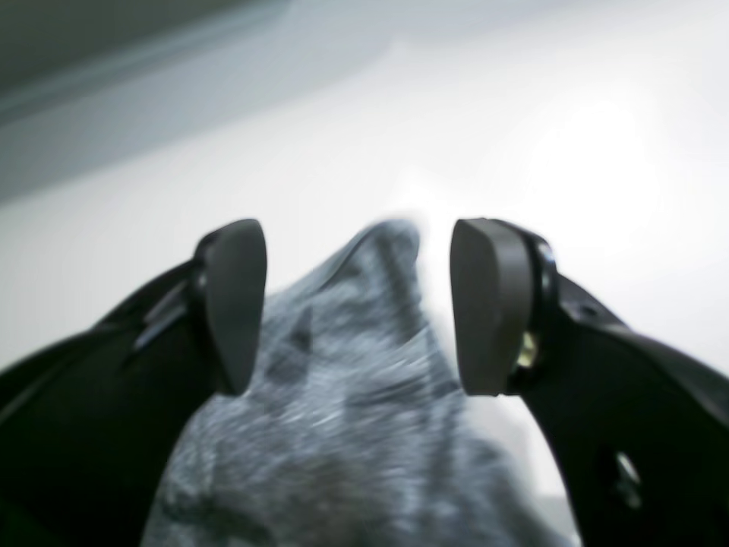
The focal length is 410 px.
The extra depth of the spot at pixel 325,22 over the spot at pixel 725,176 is 20.7 cm.
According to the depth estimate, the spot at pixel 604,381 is 6.6 cm from the camera.
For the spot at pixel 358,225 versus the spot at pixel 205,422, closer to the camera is the spot at pixel 205,422.
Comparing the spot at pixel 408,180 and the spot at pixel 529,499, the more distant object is the spot at pixel 408,180.
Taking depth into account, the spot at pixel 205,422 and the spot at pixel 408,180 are 18.8 cm apart.
